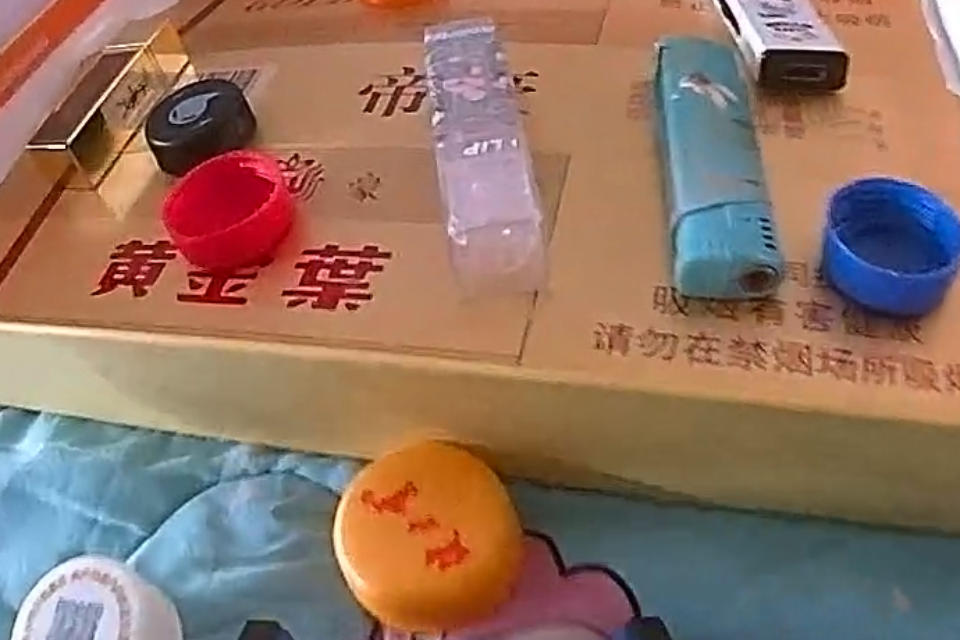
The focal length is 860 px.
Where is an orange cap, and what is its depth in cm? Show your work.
Pixel: (423, 530)
Edge pixels: (390, 448), (465, 628)
Span in the image = sqrt((465 - 390)**2 + (628 - 448)**2) = 195 px
Actual span ~ 3.2 cm
Distance = focal length * actual span / span in the image = 860 * 3.2 / 195 = 14.1 cm
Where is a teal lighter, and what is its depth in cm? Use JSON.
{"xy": [713, 164], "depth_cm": 17.0}
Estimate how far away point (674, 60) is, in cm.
19.4
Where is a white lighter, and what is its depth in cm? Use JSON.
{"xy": [774, 10], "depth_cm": 20.7}
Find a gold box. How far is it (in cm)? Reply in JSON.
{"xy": [107, 100], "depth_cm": 22.1}
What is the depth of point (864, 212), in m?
0.16
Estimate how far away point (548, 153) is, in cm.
19.8
